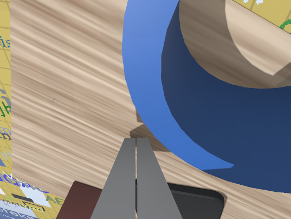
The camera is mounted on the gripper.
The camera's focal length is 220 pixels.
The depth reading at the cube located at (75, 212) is 20.0 cm.
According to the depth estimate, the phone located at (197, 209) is 18.8 cm from the camera.
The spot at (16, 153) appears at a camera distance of 21.0 cm.
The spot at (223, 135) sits 8.4 cm from the camera.
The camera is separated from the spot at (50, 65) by 12.6 cm.
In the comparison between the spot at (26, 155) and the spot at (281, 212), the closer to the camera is the spot at (281, 212).
